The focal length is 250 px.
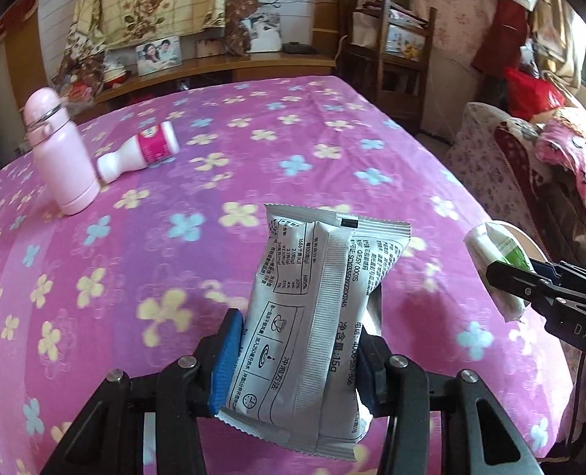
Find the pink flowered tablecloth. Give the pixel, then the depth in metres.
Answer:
(209, 256), 0.199 metres

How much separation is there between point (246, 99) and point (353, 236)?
45.2 cm

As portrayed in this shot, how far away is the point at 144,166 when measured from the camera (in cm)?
27.2

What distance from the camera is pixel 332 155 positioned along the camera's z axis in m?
0.31

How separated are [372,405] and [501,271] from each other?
0.14 metres

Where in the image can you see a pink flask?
(58, 155)

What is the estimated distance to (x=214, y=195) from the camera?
0.816 feet

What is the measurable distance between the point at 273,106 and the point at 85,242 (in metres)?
0.38

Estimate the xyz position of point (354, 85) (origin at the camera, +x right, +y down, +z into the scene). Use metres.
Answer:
(0.380, -0.937, 1.295)

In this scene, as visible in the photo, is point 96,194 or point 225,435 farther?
point 96,194

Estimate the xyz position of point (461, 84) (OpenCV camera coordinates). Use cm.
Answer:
(105.8, -98.0, 108.0)

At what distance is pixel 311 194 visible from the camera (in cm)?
25.5

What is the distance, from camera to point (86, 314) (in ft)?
0.50

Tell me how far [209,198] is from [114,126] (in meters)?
0.40

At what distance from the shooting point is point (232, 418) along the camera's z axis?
0.08 metres

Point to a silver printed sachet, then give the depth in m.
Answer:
(310, 297), 0.103 m

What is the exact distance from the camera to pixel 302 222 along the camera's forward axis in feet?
0.44

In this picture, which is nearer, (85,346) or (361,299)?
(361,299)

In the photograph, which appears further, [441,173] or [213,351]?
[441,173]

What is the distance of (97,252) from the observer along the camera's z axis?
193 millimetres
